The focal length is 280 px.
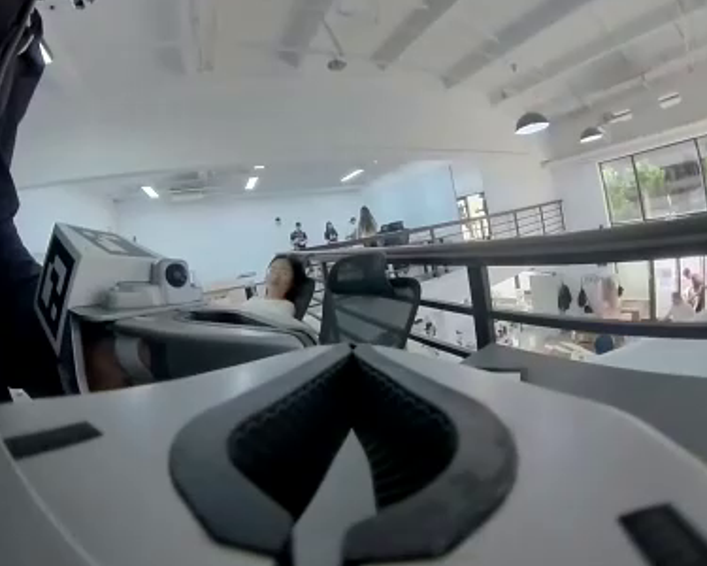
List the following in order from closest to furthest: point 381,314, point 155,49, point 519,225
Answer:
1. point 381,314
2. point 155,49
3. point 519,225

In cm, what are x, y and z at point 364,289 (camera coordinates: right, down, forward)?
(4.8, 2.9, 122.2)

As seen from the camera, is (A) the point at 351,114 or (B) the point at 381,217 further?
(B) the point at 381,217

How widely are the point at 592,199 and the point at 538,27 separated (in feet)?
12.649

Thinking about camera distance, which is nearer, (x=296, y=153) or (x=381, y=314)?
(x=381, y=314)

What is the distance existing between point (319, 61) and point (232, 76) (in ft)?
3.987

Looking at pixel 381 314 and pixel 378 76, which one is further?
pixel 378 76

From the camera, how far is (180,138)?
260.4cm

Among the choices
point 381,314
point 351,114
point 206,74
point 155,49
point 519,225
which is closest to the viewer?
point 381,314

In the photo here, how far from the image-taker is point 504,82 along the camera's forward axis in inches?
160.57

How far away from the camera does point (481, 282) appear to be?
35.40 inches

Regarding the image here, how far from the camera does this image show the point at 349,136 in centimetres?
347.4

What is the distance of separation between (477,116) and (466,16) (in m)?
2.186

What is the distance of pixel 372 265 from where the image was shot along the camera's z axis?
1.207 metres

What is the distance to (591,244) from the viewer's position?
53.3cm

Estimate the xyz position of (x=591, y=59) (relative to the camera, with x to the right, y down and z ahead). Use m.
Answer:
(4.000, -3.402, 2.851)

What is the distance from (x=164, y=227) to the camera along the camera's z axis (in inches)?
211.55

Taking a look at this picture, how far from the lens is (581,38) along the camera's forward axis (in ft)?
8.612

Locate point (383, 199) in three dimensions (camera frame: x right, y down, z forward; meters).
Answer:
(0.643, -1.760, 5.796)

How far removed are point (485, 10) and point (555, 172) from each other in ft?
13.364

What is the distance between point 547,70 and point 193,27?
554.4 centimetres

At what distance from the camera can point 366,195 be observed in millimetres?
5756

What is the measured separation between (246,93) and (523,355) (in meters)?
3.723
